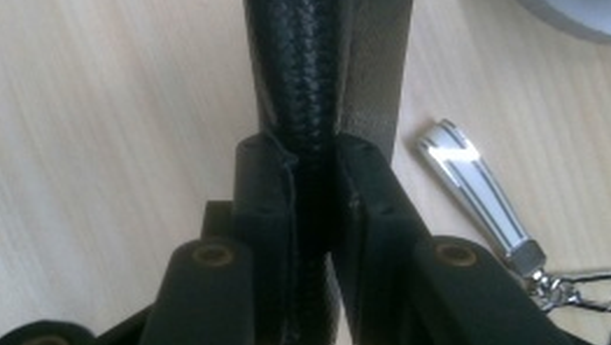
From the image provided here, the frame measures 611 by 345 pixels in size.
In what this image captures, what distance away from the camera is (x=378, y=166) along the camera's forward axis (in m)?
0.092

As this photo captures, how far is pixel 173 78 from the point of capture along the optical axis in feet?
0.770

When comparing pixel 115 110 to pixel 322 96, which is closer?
pixel 322 96

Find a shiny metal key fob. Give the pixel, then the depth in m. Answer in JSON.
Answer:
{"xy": [479, 194], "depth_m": 0.255}

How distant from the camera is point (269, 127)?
0.098 metres

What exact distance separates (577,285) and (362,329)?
9.15 inches

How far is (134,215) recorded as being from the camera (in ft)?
0.790

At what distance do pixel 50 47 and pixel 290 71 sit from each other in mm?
183

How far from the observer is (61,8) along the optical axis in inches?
8.76

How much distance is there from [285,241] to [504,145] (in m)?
0.209

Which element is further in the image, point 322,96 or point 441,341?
point 322,96

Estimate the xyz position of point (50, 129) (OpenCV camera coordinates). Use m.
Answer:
(-0.122, -0.020, 0.230)

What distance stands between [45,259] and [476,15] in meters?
0.240

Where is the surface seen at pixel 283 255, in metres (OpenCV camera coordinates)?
(-0.004, 0.013, 0.080)

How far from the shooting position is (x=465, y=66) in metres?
0.252

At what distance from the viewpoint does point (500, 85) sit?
256 millimetres

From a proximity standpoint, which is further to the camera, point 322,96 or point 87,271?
point 87,271

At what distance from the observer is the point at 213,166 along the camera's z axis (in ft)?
0.797
